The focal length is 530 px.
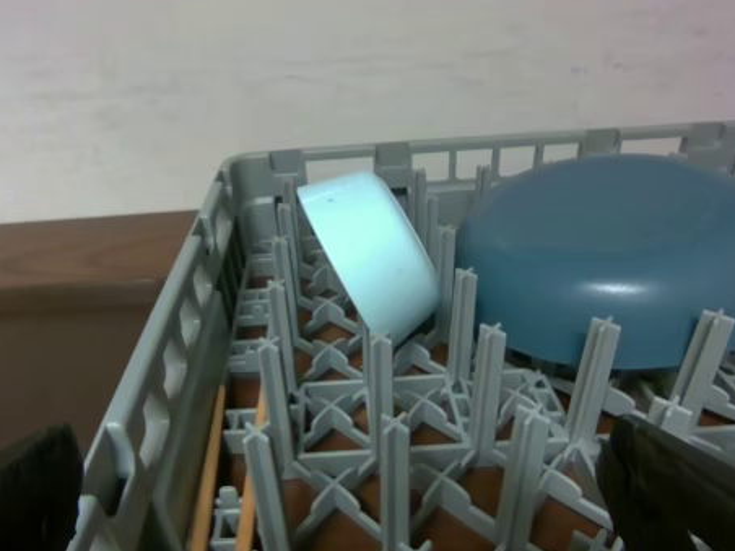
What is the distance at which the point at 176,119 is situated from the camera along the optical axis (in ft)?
1.791

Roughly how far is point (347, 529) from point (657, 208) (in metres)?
0.249

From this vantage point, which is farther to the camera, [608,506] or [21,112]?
[21,112]

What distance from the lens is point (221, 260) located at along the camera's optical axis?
36.8 cm

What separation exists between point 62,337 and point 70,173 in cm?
25.2

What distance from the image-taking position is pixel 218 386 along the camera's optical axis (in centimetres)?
31.7

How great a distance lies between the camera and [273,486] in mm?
209

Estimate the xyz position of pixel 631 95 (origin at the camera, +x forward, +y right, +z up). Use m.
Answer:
(0.585, 0.284, 0.195)

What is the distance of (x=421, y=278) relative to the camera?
30.3cm

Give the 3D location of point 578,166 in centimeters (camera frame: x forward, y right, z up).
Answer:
(37.7, 14.6, 7.6)

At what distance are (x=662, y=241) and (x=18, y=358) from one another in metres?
0.433

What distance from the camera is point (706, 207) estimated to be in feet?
1.017

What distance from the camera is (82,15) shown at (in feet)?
1.606

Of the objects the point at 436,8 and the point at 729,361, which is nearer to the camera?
the point at 729,361

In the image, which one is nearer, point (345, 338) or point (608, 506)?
point (608, 506)

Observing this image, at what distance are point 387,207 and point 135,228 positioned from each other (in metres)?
0.369

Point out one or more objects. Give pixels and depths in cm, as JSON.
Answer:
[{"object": "plate", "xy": [630, 259], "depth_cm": 28.6}]

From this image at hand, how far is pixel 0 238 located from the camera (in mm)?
549
